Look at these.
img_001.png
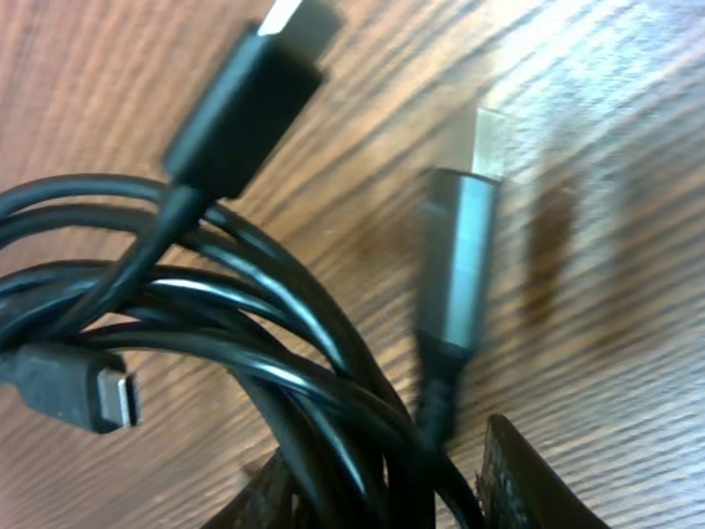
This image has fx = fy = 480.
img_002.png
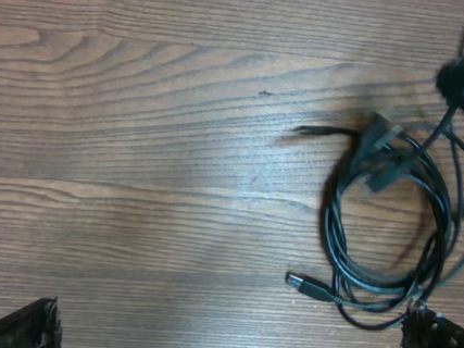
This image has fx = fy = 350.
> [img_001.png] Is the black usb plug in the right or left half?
left
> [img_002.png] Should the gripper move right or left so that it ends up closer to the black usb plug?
right
